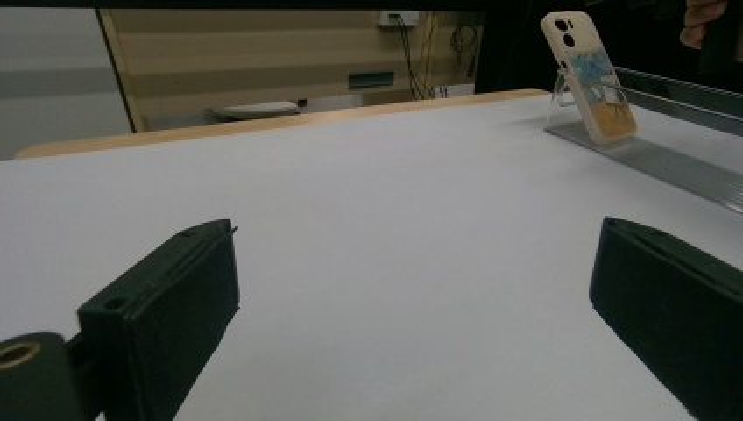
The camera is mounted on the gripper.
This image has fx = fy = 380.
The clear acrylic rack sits forty-seven centimetres from the camera.
